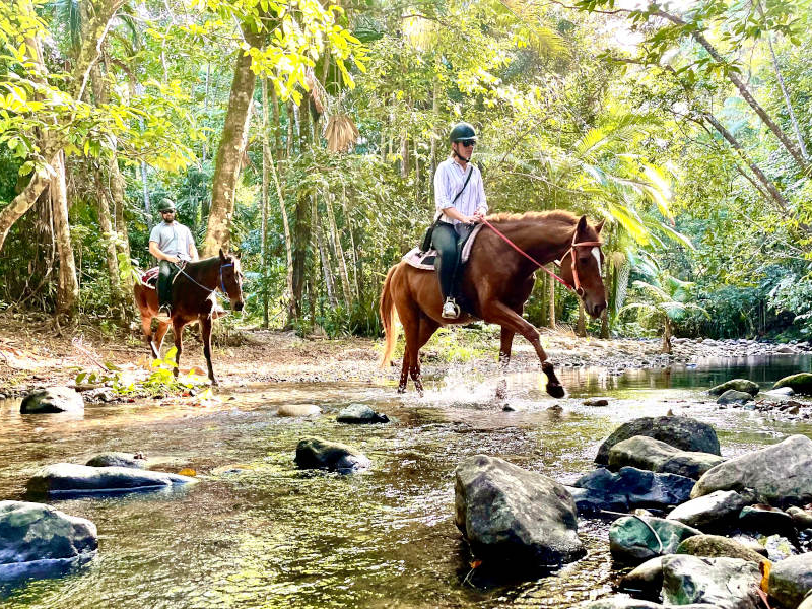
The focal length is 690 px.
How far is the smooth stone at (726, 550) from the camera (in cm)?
271.5
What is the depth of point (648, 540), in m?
2.91
